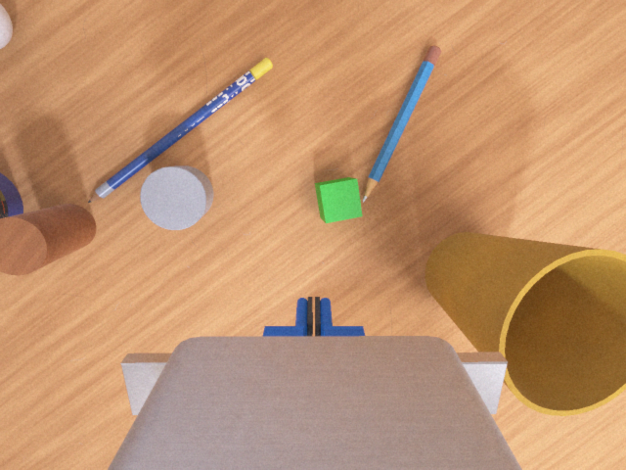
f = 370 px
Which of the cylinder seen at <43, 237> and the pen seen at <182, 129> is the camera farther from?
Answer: It would be the pen.
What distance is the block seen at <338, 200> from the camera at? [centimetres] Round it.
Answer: 24 centimeters or so.
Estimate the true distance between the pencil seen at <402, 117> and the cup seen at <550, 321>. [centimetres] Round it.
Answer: Somewhere around 16 centimeters.
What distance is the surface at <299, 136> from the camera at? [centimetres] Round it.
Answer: 25 centimeters, roughly.
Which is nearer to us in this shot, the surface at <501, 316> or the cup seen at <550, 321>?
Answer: the surface at <501, 316>
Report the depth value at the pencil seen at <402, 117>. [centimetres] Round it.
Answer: It's about 25 centimeters away.
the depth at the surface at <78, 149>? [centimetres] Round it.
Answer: Roughly 23 centimeters from the viewpoint.
